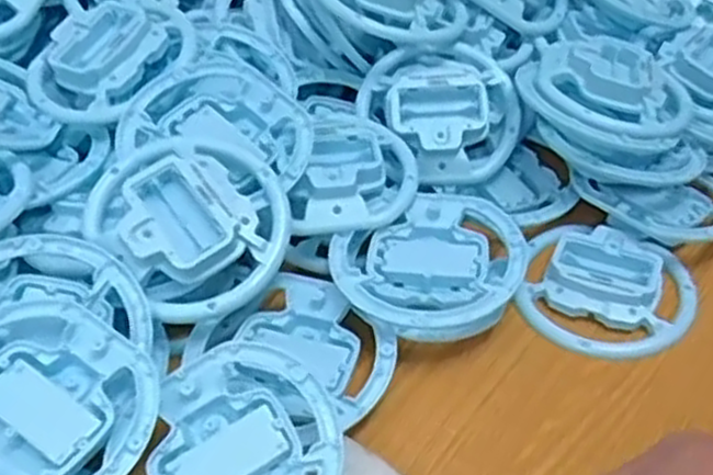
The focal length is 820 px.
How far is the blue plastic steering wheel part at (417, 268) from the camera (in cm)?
45.7
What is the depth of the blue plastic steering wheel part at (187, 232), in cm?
43.6
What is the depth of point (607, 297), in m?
0.463
